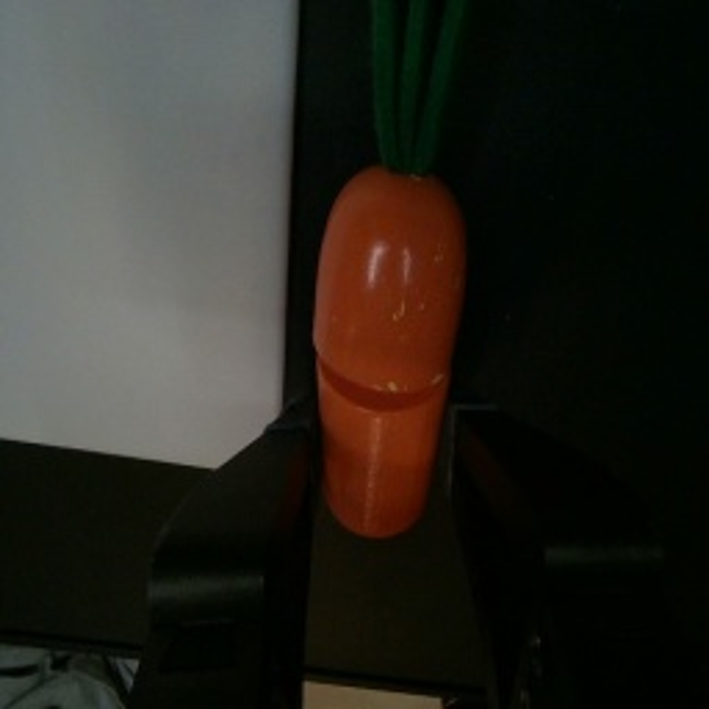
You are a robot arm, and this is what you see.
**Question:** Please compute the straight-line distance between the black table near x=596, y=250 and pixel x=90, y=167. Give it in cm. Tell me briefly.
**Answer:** It's about 14.6cm.

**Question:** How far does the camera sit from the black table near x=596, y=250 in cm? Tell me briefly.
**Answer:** Depth: 12.6cm.

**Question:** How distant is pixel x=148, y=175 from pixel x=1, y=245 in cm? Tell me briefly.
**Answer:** Roughly 5.3cm in a straight line.

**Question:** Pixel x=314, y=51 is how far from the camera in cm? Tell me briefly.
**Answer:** Looks like 10.8cm.

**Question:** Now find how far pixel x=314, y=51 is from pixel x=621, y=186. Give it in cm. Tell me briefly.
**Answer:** Roughly 8.7cm.

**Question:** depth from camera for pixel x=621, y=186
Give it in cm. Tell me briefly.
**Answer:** Its depth is about 11.9cm.

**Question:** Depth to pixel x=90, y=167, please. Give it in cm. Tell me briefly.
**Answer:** About 12.1cm.

